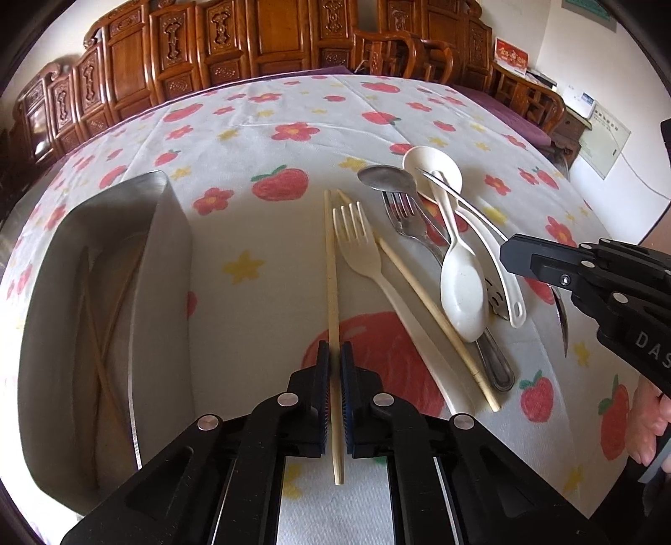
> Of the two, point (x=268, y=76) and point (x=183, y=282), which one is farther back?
Point (x=268, y=76)
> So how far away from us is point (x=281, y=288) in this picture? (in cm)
Approx. 15.5 cm
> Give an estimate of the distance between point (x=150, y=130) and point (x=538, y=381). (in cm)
Approx. 59.6 cm
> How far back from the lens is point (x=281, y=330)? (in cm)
Approx. 14.1 cm
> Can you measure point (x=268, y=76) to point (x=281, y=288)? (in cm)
Approx. 108.3 cm
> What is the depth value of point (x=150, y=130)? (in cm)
Approx. 30.2 cm
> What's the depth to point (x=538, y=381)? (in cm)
Approx. 12.5 cm
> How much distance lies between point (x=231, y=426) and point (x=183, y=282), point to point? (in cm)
Approx. 10.7 cm
